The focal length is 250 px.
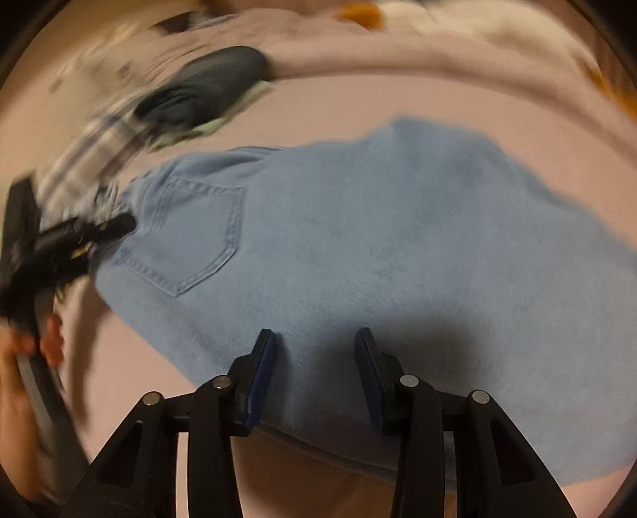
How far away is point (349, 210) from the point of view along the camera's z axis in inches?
4.89

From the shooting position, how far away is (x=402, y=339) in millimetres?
93

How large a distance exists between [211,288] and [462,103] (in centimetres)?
26.4

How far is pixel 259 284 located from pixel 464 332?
0.317 feet

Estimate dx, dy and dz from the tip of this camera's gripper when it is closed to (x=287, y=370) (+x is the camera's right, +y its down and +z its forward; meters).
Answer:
(-0.014, 0.005, -0.031)

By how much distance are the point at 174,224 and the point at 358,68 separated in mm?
339

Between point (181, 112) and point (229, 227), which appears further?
point (181, 112)

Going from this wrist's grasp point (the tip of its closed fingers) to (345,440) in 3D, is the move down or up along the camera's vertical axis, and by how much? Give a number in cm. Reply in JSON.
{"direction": "down", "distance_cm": 2.9}

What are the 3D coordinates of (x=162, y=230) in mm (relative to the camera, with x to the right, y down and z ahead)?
(-117, -32, 156)

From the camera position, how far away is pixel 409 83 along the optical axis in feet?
0.678

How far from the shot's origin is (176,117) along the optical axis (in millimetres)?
244

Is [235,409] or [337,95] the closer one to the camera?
[235,409]

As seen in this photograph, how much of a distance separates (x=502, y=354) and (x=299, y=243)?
10.9 cm

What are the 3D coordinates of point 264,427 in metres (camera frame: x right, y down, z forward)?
(-0.024, 0.067, 0.090)

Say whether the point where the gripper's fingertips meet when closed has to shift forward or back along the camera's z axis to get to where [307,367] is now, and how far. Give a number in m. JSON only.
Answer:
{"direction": "back", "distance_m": 0.032}

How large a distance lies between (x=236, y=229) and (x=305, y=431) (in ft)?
0.365

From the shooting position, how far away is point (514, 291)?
0.085 meters

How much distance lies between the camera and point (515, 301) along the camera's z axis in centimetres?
8.3

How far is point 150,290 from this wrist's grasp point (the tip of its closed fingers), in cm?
11.3

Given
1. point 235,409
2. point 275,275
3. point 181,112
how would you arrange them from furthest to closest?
point 181,112
point 275,275
point 235,409

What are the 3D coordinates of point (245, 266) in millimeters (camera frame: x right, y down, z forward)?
(-39, -3, 125)

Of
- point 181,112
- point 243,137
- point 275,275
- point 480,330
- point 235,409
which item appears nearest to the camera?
point 235,409

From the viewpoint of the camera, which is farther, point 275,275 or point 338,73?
point 338,73

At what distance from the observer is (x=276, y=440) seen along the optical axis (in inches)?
3.43

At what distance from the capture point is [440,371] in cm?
8.4

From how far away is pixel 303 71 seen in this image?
322 mm

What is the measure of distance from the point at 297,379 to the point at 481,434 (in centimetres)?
7.3
